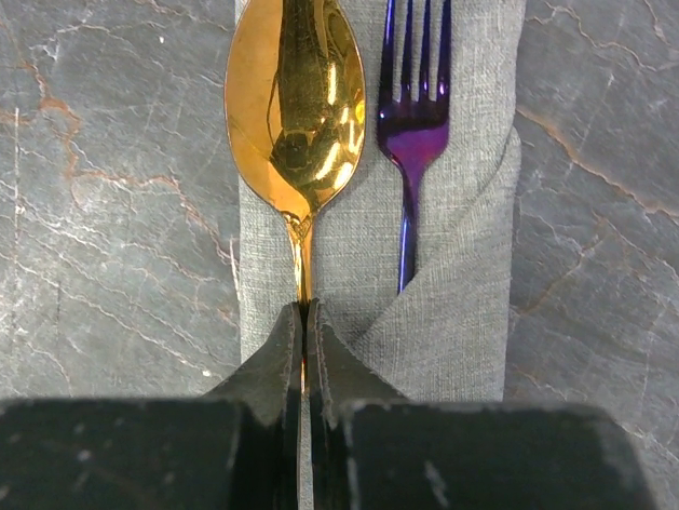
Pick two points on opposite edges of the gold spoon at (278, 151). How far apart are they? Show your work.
True size: about 3.9 cm
Edges: (232, 151), (362, 151)
Size in the image = 362 - 232 = 130 px
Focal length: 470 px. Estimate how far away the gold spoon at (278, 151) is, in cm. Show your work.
Distance from the camera = focal length * true size / size in the image = 470 * 3.9 / 130 = 14.1 cm
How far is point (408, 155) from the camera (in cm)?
16.2
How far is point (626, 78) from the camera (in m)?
0.176
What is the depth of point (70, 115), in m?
0.167
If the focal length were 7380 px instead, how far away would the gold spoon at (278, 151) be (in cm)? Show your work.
Distance from the camera = focal length * true size / size in the image = 7380 * 3.9 / 130 = 221.4 cm
